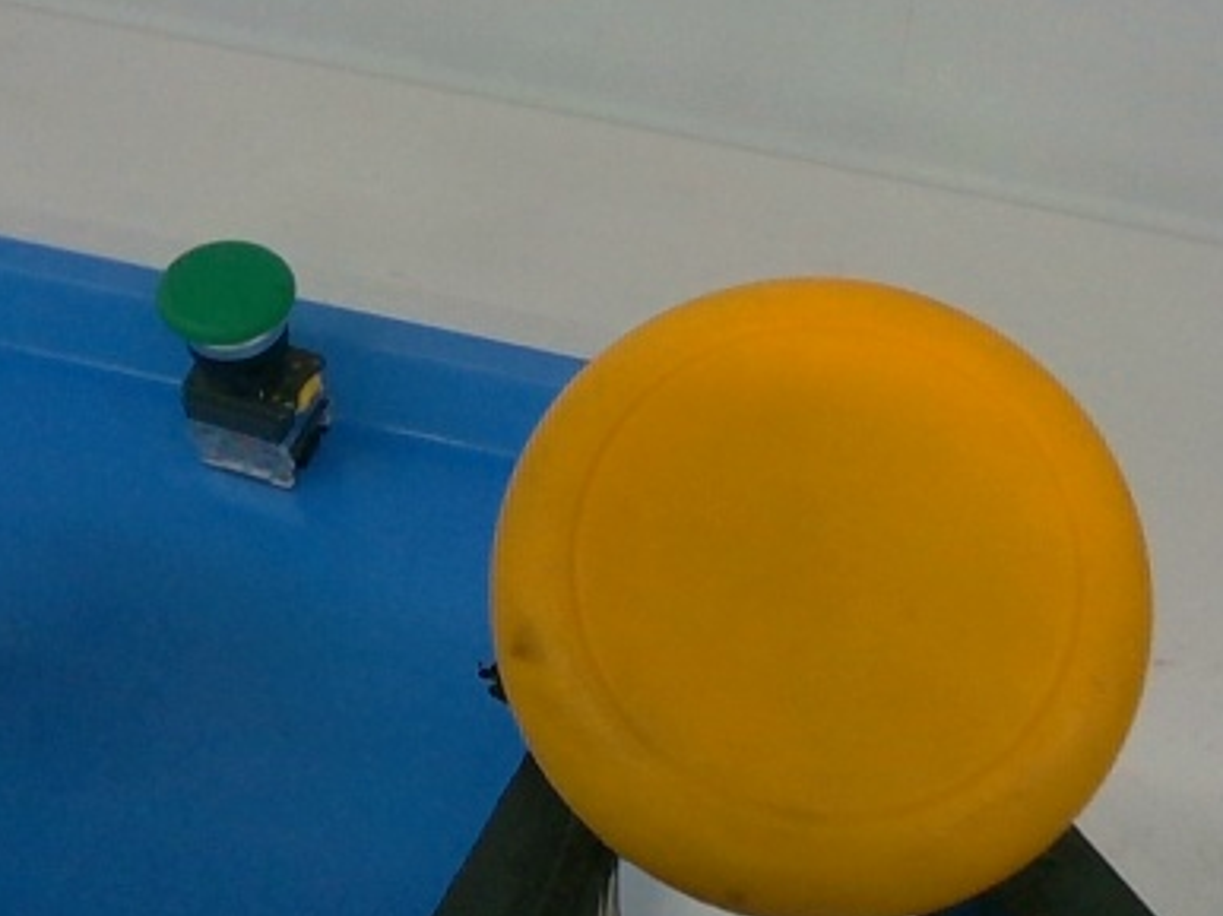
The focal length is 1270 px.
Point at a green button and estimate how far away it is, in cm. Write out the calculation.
Location: (226, 293)
Edge pixels: (156, 294), (293, 294)
Size in pixels = 293 - 156 = 137 px
Real size ≈ 3.7 cm
Depth = focal length * real size / size in pixels = 1270 * 3.7 / 137 = 34.3 cm
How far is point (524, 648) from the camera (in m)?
0.070
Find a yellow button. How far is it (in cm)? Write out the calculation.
Location: (825, 587)
Edge pixels: (492, 602), (1148, 602)
Size in pixels = 1148 - 492 = 656 px
Real size ≈ 3.6 cm
Depth = focal length * real size / size in pixels = 1270 * 3.6 / 656 = 7.0 cm
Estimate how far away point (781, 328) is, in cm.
7.4
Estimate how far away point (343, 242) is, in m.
0.472
